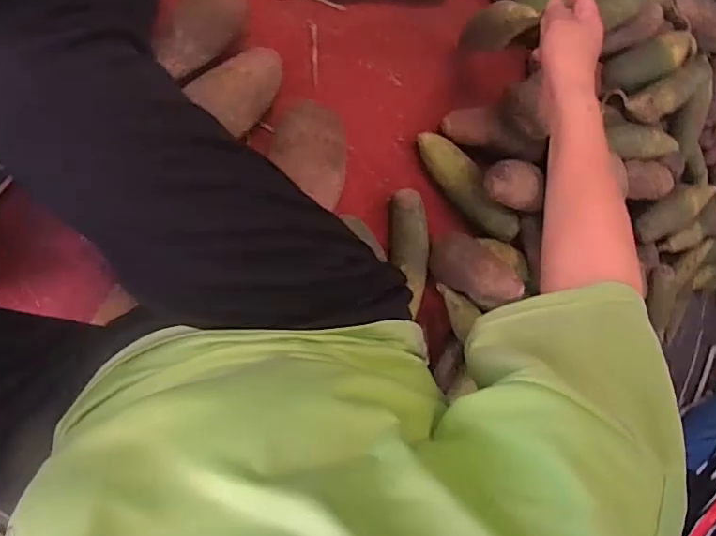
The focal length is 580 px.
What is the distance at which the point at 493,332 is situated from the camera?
35.9 centimetres

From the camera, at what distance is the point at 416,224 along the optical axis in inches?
29.93

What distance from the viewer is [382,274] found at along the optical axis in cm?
42.8

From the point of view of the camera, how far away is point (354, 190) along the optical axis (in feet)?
2.52

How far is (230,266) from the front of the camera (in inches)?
14.10

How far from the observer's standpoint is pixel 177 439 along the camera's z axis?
28.2 cm

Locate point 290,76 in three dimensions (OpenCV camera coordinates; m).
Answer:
(-0.082, -0.245, 0.710)

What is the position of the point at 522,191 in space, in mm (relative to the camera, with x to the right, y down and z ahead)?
(223, -91, 744)

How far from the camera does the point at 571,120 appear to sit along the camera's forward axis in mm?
439

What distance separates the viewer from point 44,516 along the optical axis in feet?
0.86

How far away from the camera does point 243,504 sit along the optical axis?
243 millimetres

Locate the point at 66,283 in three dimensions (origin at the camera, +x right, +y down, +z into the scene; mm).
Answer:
(-380, 28, 691)
